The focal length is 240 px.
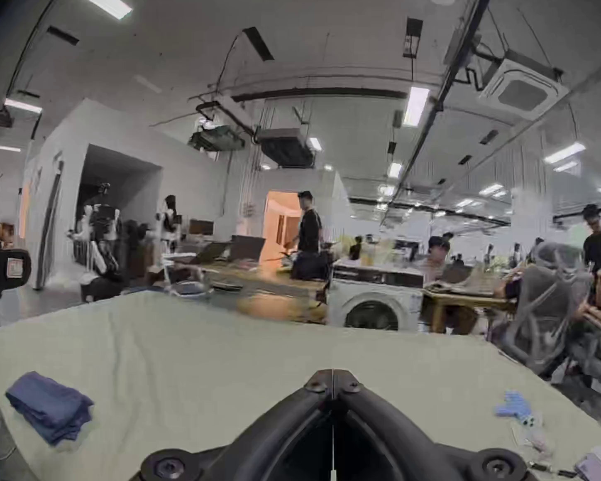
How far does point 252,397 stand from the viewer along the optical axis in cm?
47.9

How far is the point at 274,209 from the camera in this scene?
6.876m

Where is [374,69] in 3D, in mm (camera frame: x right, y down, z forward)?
(1279, -3358, 3674)

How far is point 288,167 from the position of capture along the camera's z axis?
22.092 feet

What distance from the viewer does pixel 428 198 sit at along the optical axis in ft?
25.338

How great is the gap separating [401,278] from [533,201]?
20.426 ft

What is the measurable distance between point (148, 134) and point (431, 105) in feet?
18.215

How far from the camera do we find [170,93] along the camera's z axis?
200.48 inches

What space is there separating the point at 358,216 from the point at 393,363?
770.9 cm

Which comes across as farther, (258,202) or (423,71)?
(258,202)

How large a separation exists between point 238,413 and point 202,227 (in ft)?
18.593

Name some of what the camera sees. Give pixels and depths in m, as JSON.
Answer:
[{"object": "pale green cloth-covered table", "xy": [200, 363], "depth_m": 0.603}]

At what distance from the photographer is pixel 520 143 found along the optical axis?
428.5cm

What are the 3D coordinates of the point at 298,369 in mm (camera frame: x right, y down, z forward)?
(-14, 387, 641)

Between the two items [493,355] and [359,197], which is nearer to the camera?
[493,355]

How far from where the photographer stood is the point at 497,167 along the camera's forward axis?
17.913 ft

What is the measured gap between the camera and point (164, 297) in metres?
1.250

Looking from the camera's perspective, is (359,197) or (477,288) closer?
(477,288)
